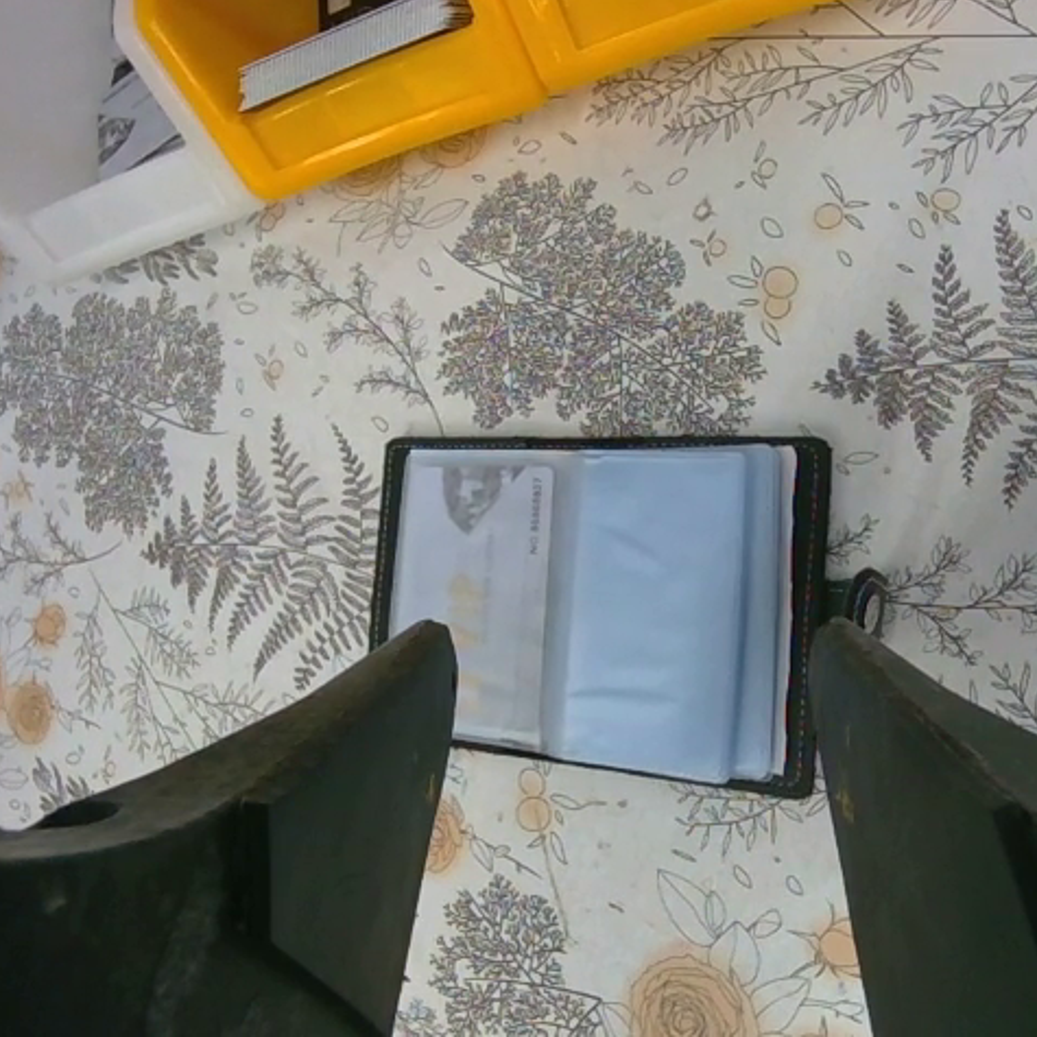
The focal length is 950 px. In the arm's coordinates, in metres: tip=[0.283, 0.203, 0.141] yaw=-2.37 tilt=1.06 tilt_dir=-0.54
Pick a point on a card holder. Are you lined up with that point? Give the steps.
Card holder: pixel (808, 496)
Where the gripper would land if lowered straight down: (833, 643)
Error right in the image ≈ -0.004 m
Error up in the image ≈ 0.042 m
Image right, in the arm's axes = (cos(yaw), sin(yaw)) = (cos(-2.37), sin(-2.37)) = (-0.717, -0.697)
Image up, in the arm's axes = (-sin(yaw), cos(yaw)) = (0.697, -0.717)
Move = error right * image right + error up * image up = -0.004 * (-0.717, -0.697) + 0.042 * (0.697, -0.717) = (0.032, -0.027) m
Target = tip + move = (0.283, 0.203) + (0.032, -0.027) = (0.315, 0.176) m
Distance to move = sqrt(0.032^2 + (-0.027)^2) = 0.042 m
Lined up (within 0.02 m)? 0.042 >= 0.02, so no
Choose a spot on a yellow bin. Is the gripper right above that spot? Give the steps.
Yellow bin: pixel (553, 38)
Where the gripper would land if lowered straight down: (833, 643)
Error right in the image ≈ -0.067 m
Error up in the image ≈ 0.179 m
Image right, in the arm's axes = (cos(yaw), sin(yaw)) = (cos(-2.37), sin(-2.37)) = (-0.717, -0.697)
Image up, in the arm's axes = (-sin(yaw), cos(yaw)) = (0.697, -0.717)
Move = error right * image right + error up * image up = -0.067 * (-0.717, -0.697) + 0.179 * (0.697, -0.717) = (0.173, -0.082) m
Target = tip + move = (0.283, 0.203) + (0.173, -0.082) = (0.456, 0.121) m
Distance to move = sqrt(0.173^2 + (-0.082)^2) = 0.191 m
Lined up (within 0.02 m)? 0.191 >= 0.02, so no
